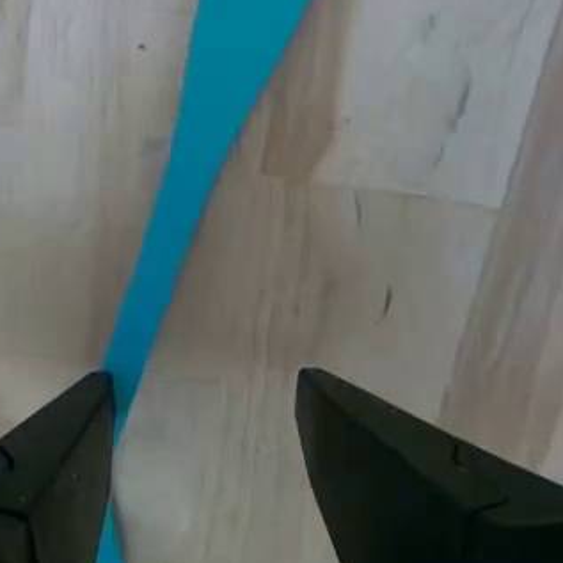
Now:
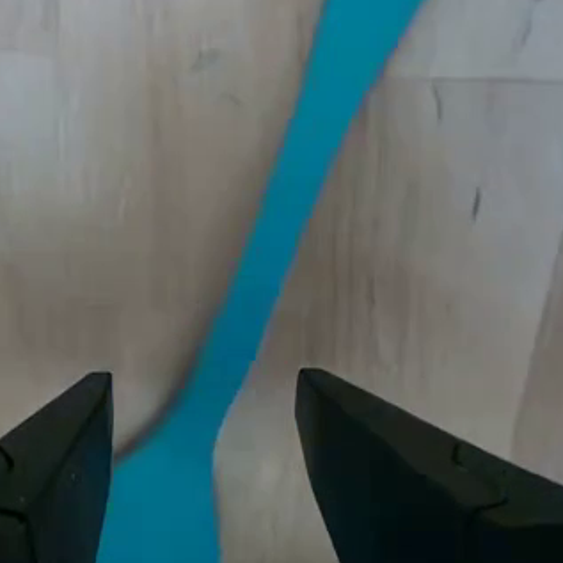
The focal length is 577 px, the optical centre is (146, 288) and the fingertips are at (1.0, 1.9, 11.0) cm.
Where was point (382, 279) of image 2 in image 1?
[298, 359]
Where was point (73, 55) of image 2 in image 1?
[32, 129]
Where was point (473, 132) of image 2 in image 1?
[387, 238]
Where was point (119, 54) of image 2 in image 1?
[74, 133]
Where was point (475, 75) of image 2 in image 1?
[392, 189]
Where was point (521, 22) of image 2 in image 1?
[435, 148]
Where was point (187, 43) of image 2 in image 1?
[135, 132]
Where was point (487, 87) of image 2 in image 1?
[402, 201]
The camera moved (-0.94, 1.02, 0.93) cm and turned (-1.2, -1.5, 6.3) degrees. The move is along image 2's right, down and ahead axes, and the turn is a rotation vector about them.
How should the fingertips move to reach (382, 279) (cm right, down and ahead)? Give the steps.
Match in image 1: (298, 359)
Lens distortion: small
With the camera's turn undone = (298, 359) rotated by (1.2, 1.5, -6.3) degrees = (320, 329)
Shift in x = 320 - 382 = -62 px
Pixels from centre = 320 - 146 = 174 px
Depth = (focal length * move right - pixels from centre * move ahead) / shift = (577 * (-0.94) - 174 * 0.93) / (-62) = (-542.38 - 161.82) / (-62) = -704.2 / (-62) = 11.4 cm
Right of the camera = (x - centre x) * depth / focal length = (382 - 146) * 11.4 / 577 = 4.7 cm
Down from the camera = (y - centre y) * depth / focal length = (279 - 288) * 11.4 / 577 = -0.2 cm
Offset = (right, down, depth) - fingertips = (4.7, -0.2, 11.4) - (1.0, 1.9, 11.0) = (3.7, -2.1, 0.4) cm
Between the fingers? maybe
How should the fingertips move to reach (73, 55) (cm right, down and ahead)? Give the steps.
Match in image 1: (32, 129)
Lens distortion: small
With the camera's turn undone = (32, 129) rotated by (1.2, 1.5, -6.3) degrees = (30, 129)
Shift in y = 129 - 55 = 74 px
Pixels from centre = 129 - 288 = -159 px
Depth = (focal length * move down - pixels from centre * move ahead) / shift = (577 * 1.02 - (-159) * 0.93) / 74 = (588.54 - (-147.87)) / 74 = 736.41 / 74 = 10.0 cm
Right of the camera = (x - centre x) * depth / focal length = (73 - 146) * 10.0 / 577 = -1.3 cm
Down from the camera = (y - centre y) * depth / focal length = (55 - 288) * 10.0 / 577 = -4.0 cm
Offset = (right, down, depth) - fingertips = (-1.3, -4.0, 10.0) - (1.0, 1.9, 11.0) = (-2.3, -5.9, -1.0) cm
Between the fingers? no
